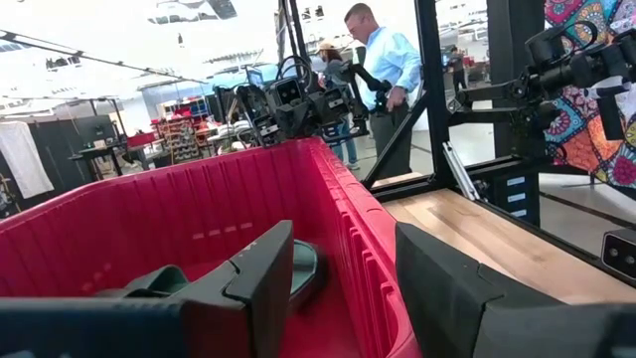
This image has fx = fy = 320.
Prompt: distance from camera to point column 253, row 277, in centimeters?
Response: 6.6 centimeters

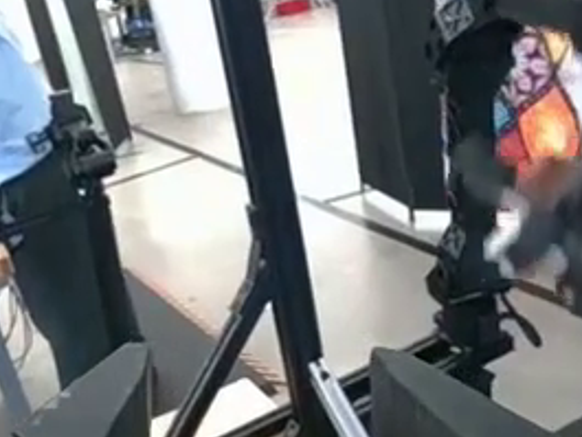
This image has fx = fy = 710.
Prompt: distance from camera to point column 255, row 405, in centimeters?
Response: 90.6 centimeters

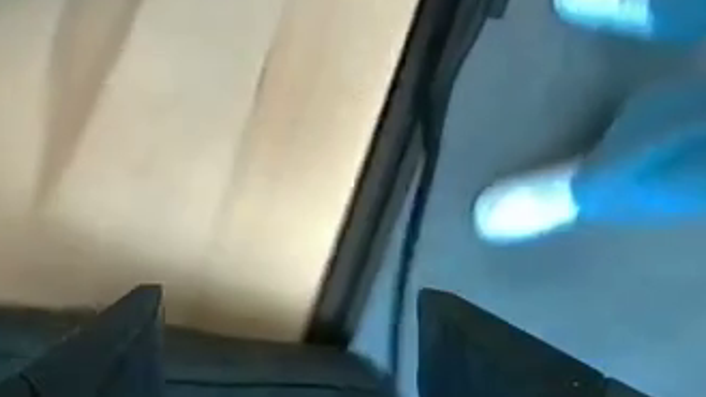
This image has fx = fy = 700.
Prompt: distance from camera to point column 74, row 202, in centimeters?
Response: 26.8 centimeters

